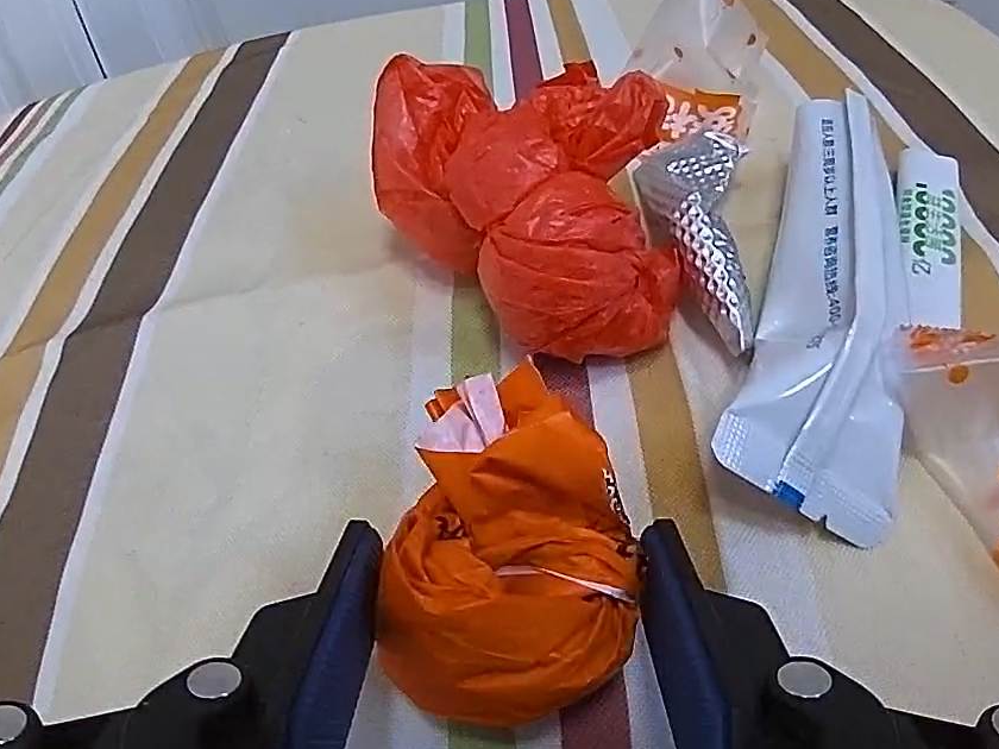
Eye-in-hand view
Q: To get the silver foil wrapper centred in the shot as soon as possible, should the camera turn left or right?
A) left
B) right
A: B
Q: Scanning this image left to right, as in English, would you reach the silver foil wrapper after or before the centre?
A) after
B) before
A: A
